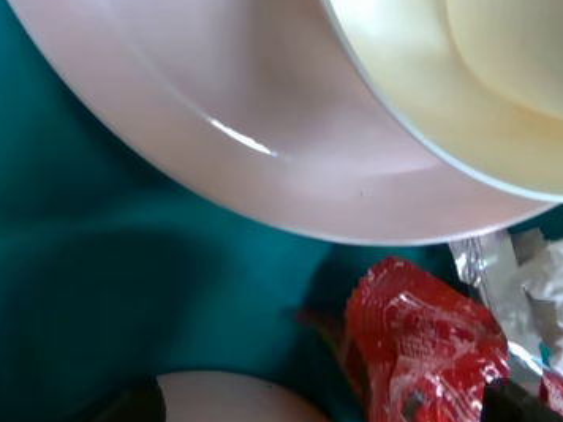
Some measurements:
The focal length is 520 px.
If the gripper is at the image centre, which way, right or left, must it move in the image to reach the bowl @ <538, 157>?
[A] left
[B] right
[B] right
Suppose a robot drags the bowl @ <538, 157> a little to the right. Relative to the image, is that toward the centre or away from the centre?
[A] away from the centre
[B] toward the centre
[A] away from the centre
